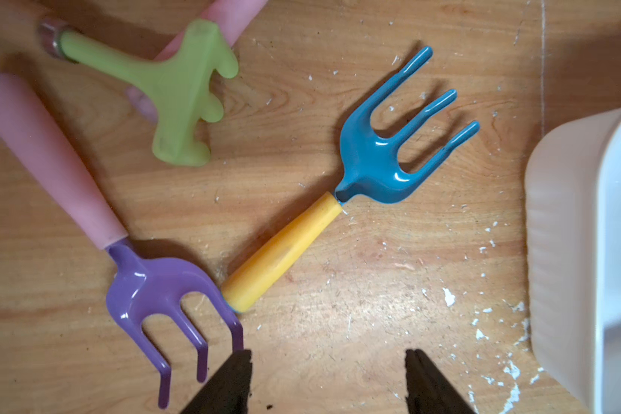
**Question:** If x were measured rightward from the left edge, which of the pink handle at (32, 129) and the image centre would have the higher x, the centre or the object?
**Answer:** The centre

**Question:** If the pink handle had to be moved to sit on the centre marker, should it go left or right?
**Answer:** Right

